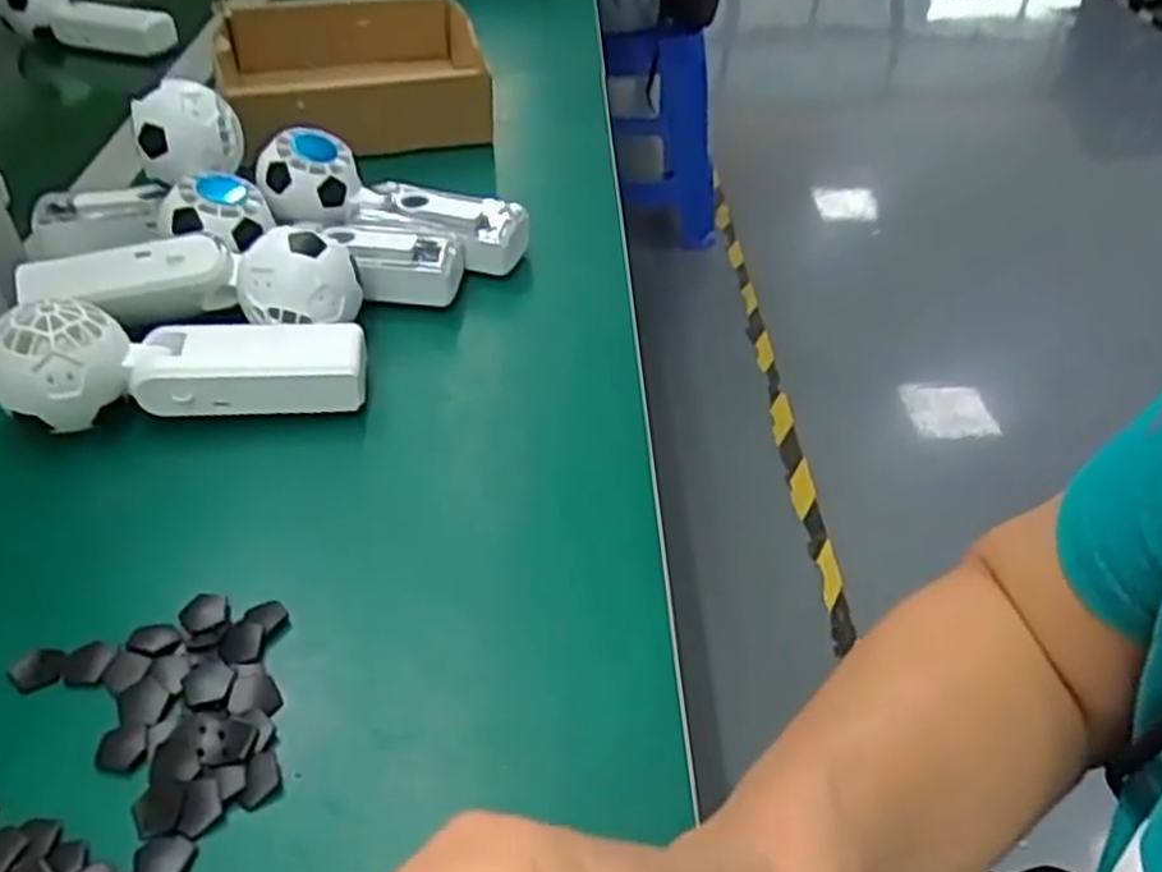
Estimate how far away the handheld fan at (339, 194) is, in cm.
55.1
